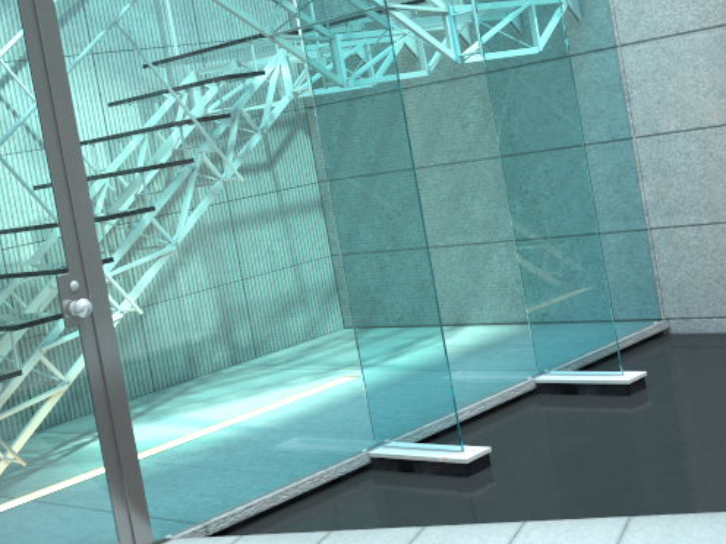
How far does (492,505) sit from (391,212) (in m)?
0.97

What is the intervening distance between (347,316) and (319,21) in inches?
38.4

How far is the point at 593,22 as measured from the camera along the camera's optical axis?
5.46 m

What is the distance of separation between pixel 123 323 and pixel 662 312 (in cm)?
285

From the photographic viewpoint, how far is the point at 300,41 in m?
4.22

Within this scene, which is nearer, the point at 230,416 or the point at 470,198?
the point at 230,416

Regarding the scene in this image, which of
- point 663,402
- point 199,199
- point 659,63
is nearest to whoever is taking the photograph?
point 199,199

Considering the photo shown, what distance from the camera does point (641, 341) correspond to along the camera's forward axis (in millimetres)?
5609

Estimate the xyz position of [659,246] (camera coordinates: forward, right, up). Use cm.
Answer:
(566, 129, 11)

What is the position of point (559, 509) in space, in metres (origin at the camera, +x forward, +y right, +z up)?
(3.59, 0.54, -0.65)

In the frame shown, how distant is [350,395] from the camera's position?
4.31 meters

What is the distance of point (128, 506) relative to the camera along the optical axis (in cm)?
365

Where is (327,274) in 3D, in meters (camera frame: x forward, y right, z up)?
(4.26, -0.12, -0.01)

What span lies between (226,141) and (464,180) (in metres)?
1.15

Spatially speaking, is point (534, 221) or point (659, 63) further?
point (659, 63)

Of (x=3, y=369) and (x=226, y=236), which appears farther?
(x=226, y=236)

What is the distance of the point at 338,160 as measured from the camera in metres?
4.23

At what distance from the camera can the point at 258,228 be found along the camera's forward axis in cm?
405

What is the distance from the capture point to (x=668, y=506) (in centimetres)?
346

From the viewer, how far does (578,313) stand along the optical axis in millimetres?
4862

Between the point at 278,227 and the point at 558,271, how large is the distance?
1.27 metres

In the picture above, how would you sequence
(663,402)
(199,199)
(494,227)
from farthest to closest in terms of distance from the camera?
1. (494,227)
2. (663,402)
3. (199,199)

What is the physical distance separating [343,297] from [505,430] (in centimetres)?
76
